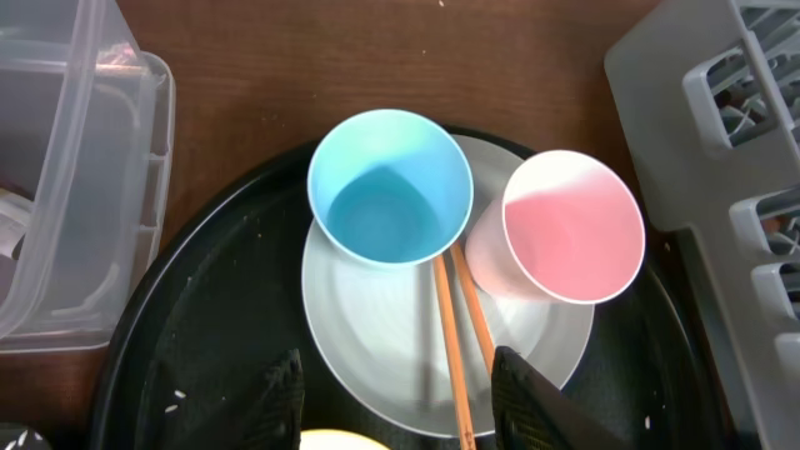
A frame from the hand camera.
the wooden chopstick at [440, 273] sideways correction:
Right 25 mm.
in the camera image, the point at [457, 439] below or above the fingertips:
Below.
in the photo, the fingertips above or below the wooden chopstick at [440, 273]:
Below.
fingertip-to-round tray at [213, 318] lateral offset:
Left 111 mm.
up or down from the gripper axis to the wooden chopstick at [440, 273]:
Down.
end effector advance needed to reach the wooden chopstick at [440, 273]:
144 mm.
